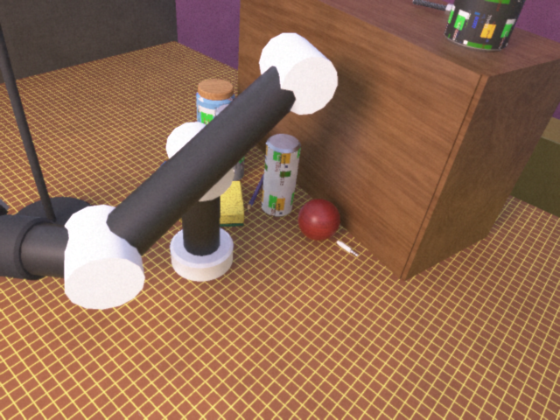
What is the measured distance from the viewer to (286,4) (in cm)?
68.3

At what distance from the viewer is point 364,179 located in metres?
0.653

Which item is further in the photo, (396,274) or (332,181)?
(332,181)

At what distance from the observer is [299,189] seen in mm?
804

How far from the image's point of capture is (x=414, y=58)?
0.513 meters

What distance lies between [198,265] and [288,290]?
0.131 meters

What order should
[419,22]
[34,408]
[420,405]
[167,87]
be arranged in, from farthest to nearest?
1. [167,87]
2. [419,22]
3. [420,405]
4. [34,408]

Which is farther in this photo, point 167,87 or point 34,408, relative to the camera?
point 167,87

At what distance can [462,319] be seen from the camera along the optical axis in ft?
1.987

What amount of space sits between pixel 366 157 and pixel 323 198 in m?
0.143

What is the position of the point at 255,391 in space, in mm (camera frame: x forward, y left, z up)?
(499, 29, -208)

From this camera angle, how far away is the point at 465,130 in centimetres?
48.9

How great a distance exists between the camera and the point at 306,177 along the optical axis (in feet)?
2.563

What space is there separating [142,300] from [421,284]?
1.312 feet

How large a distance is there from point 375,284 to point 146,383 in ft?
1.109

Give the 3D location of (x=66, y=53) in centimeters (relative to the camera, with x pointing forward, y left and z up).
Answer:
(109.4, 53.6, 39.2)

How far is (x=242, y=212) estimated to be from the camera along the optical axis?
2.288 feet
